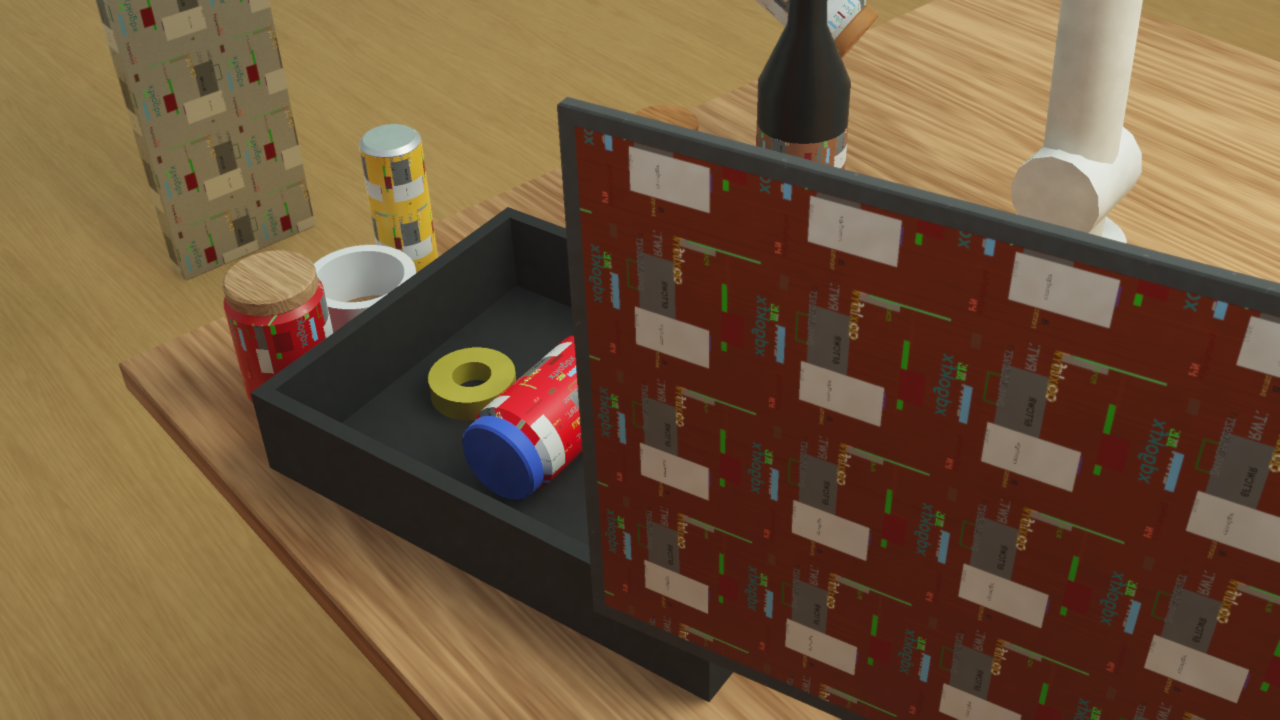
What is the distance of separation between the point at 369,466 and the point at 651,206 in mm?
437

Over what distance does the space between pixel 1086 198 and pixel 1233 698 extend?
62.5 centimetres

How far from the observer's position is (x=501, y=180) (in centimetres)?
274.2

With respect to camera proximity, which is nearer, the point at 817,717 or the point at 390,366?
the point at 817,717

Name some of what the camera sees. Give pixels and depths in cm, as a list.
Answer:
- jar (528, 428): 99.8 cm

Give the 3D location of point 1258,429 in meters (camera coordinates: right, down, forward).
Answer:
(0.231, 0.026, 0.524)

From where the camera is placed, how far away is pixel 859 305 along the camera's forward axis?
0.59 meters

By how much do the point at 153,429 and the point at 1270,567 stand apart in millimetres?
1920

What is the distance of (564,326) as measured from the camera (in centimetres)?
120.0

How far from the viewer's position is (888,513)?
2.133ft

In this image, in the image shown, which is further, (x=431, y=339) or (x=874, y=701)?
(x=431, y=339)

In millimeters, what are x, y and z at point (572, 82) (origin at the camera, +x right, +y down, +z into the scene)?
(-147, -605, 3054)

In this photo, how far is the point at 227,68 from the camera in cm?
235.6

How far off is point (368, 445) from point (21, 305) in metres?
1.74

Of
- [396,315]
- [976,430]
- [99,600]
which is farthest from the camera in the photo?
[99,600]

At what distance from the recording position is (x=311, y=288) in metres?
1.07

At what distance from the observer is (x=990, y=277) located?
1.798ft

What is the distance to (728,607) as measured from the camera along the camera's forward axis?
29.64 inches
